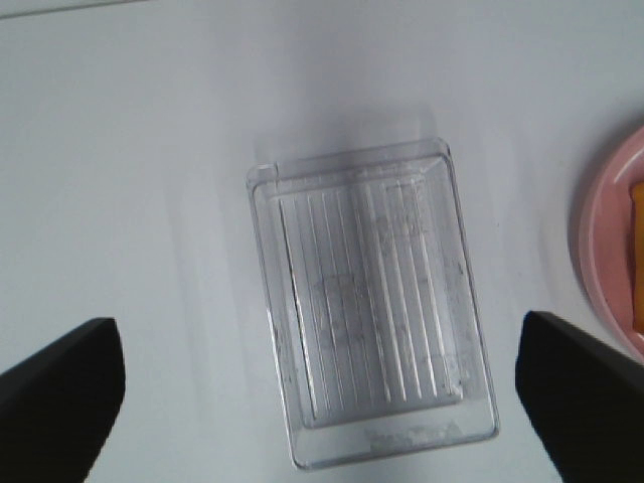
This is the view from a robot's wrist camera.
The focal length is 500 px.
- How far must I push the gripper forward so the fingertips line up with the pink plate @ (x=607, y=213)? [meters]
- 0.234m
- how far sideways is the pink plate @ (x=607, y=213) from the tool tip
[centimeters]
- Right 21.0cm
